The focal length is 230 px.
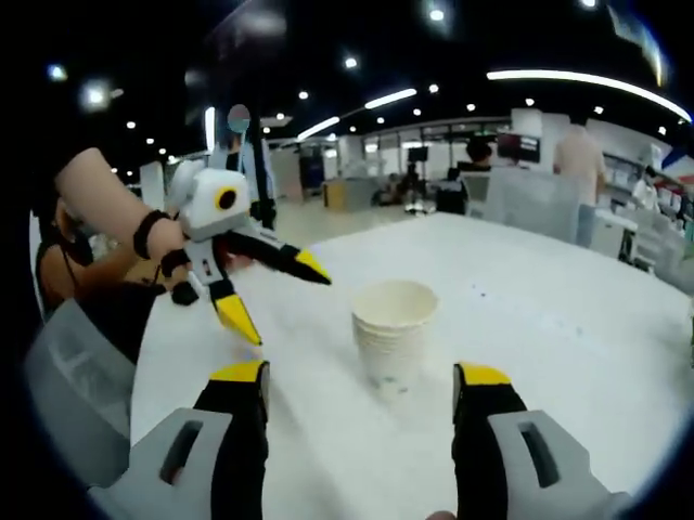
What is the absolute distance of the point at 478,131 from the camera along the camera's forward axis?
417.5cm

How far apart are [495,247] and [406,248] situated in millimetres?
276

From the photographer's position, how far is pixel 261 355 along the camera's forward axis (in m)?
0.275

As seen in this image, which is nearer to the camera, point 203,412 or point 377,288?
point 203,412

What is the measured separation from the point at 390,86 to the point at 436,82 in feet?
2.976

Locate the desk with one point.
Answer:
(564, 347)

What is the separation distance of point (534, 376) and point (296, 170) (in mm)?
6082

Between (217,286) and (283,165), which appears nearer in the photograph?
(217,286)

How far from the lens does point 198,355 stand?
262 millimetres

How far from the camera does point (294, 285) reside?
464 millimetres

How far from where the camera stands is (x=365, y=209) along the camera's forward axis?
530.3 cm

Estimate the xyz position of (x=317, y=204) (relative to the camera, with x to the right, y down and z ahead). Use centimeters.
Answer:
(-108.3, -154.0, 580.0)

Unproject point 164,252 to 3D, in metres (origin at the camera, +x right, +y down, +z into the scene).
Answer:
(-0.222, -0.012, 0.192)

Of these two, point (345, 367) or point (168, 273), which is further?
point (345, 367)

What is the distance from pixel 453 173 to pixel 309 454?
5.067m

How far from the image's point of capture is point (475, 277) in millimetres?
440

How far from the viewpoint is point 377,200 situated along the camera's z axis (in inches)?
211.30

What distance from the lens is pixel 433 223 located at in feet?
2.899
